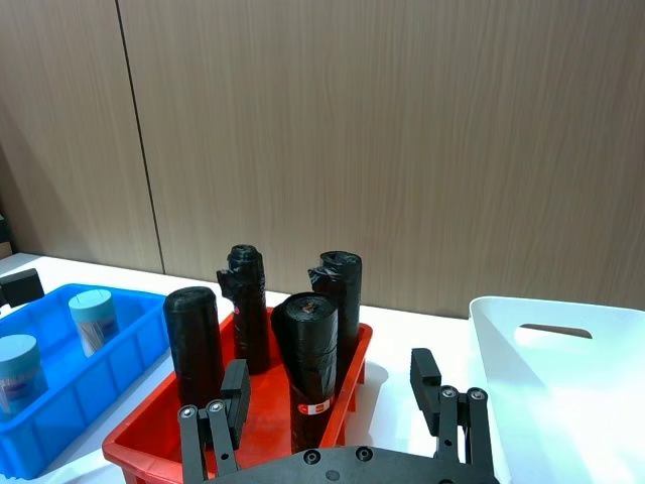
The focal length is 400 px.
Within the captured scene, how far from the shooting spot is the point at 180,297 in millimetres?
340

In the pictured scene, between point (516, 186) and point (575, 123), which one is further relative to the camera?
point (516, 186)

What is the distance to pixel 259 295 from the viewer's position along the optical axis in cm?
45.6

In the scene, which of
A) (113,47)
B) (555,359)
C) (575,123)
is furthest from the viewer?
(113,47)

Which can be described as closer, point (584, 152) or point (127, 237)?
point (584, 152)

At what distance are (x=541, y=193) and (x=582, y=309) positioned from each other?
16.4 cm

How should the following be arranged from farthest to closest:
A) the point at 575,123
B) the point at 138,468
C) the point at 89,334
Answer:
1. the point at 89,334
2. the point at 575,123
3. the point at 138,468

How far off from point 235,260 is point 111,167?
0.423 meters

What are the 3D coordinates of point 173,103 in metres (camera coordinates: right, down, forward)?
(-0.236, -0.224, 0.634)

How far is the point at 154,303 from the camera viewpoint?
53.9 cm

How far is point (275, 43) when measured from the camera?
0.550 m

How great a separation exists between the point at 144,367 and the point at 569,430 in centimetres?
48.9

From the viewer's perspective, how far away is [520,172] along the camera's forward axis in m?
0.507

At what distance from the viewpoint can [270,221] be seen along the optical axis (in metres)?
0.652

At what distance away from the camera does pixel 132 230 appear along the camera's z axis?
0.753 metres

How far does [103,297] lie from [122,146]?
31.0 cm

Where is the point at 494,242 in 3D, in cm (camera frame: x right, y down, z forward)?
(24.0, 0.0, 54.8)

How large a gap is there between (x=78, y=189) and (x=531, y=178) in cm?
78.0

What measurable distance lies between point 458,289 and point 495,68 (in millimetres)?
304

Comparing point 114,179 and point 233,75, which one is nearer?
point 233,75

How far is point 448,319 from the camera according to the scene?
0.606 metres

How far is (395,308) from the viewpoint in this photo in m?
0.635

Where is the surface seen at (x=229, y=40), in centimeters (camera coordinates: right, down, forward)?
(-13.2, -29.2, 57.0)
